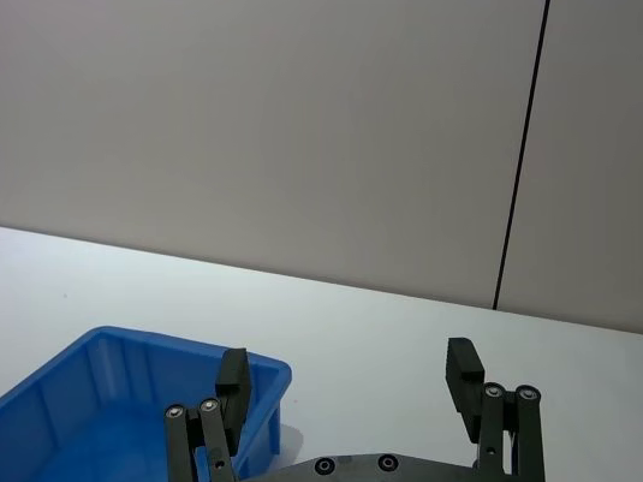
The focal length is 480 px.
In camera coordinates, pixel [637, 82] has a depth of 43.0 cm.
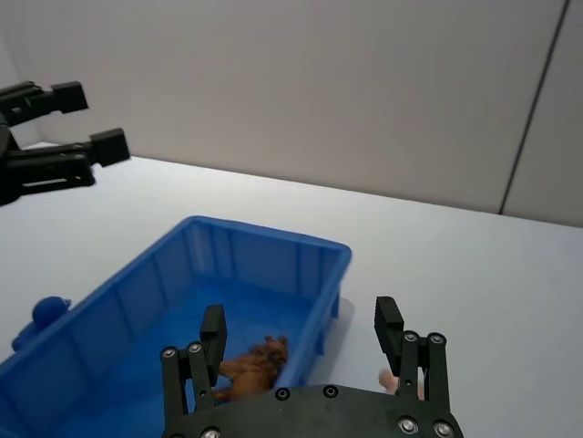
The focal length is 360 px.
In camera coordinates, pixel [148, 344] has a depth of 32.0 cm.
